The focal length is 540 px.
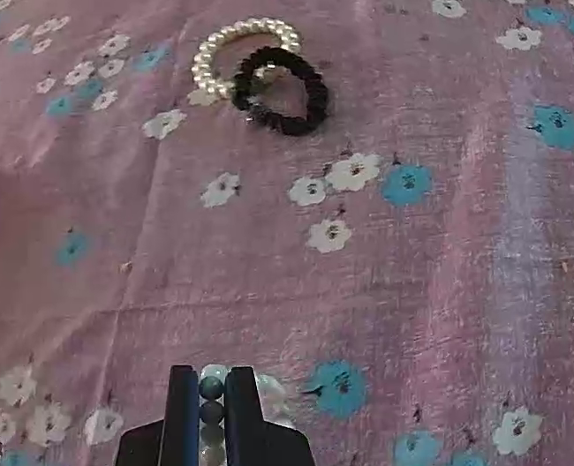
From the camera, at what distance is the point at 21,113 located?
387mm

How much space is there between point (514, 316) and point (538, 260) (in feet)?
0.088

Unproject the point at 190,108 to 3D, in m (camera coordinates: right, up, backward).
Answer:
(-0.058, 0.076, -0.323)

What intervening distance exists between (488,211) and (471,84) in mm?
78

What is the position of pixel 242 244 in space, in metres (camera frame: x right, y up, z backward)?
(-0.021, -0.005, -0.261)

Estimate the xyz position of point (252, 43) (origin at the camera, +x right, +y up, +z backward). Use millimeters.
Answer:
(-20, 123, -338)

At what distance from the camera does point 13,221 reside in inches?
12.73

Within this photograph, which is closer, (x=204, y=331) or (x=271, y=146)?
(x=204, y=331)

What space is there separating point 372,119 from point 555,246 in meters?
0.114

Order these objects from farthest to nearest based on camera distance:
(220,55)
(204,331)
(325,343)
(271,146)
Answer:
(220,55) > (271,146) > (204,331) > (325,343)

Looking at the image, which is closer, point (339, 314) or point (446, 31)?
point (339, 314)

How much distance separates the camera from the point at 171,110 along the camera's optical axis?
1.079 feet

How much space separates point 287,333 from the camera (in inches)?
9.05

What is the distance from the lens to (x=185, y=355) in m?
0.239

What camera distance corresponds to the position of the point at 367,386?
20.8cm

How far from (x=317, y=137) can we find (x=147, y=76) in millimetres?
146

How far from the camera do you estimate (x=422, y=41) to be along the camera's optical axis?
0.292 meters

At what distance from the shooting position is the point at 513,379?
0.628 feet

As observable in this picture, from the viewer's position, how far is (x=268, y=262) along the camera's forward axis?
0.251m

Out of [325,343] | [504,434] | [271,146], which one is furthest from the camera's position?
[271,146]

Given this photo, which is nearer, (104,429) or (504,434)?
(504,434)

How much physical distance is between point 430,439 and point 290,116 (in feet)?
0.580

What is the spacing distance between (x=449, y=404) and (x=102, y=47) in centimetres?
35.8
